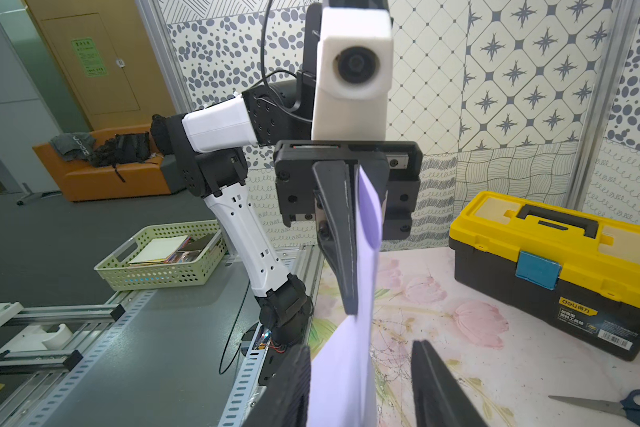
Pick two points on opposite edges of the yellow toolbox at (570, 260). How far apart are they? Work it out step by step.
Actual span ≈ 21.7 cm
Opposite edges: (543, 319), (592, 215)
Apparent span = √((592 − 543)² + (319 − 215)²) = 115 px
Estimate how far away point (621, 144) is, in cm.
61.8
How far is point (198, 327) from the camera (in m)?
0.629
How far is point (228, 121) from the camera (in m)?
0.340
